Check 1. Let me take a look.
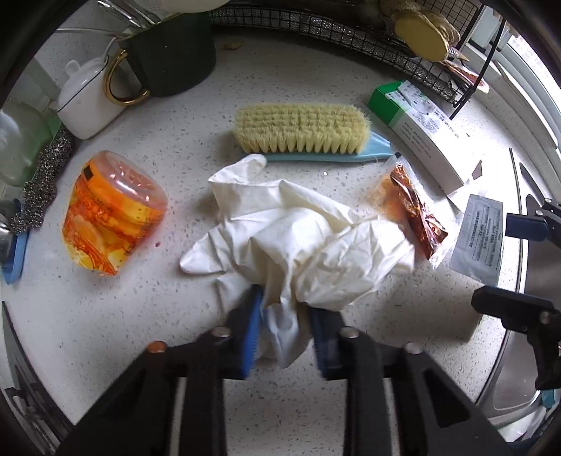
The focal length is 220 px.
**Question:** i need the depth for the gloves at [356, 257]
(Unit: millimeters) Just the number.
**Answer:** 87

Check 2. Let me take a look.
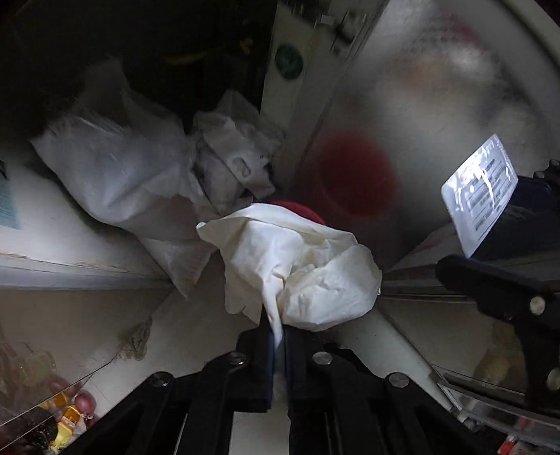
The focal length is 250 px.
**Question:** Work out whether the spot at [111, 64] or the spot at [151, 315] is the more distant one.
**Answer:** spot at [151, 315]

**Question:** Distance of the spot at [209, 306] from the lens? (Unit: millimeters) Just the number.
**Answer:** 655

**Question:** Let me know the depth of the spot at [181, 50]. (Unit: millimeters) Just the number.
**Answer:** 256

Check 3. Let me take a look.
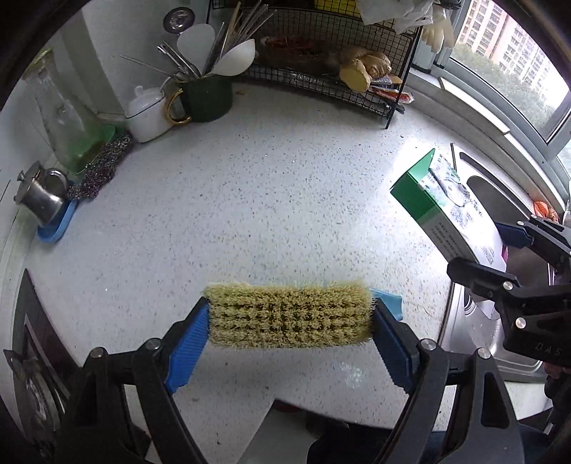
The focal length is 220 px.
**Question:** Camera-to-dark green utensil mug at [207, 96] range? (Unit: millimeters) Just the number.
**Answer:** 260

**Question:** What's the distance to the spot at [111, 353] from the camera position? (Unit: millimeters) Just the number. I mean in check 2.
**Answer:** 545

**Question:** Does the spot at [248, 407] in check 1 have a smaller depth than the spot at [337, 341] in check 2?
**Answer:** yes

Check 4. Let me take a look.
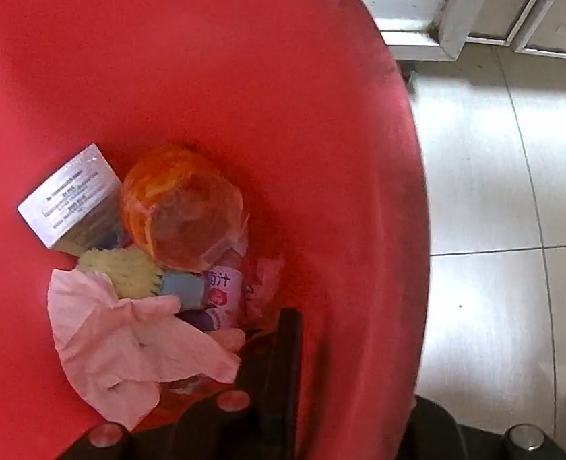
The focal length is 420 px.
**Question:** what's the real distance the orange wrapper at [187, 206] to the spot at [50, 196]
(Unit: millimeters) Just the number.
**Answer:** 78

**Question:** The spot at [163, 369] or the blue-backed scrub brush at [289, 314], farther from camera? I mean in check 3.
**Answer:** blue-backed scrub brush at [289, 314]

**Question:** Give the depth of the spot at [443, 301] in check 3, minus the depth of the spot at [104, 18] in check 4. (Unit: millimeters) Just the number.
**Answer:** 53

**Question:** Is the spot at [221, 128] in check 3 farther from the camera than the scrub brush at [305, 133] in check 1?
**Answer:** yes

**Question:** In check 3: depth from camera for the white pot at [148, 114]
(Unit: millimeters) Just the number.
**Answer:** 239

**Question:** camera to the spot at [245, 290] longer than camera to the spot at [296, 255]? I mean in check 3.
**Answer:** no

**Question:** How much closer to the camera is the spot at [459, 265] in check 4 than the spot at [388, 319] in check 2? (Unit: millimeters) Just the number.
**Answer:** 405

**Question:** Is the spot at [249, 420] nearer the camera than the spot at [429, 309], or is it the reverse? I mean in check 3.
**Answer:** spot at [249, 420]

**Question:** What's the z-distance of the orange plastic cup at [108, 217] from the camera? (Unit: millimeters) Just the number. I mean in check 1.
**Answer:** 78

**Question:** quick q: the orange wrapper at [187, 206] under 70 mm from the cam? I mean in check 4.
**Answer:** no

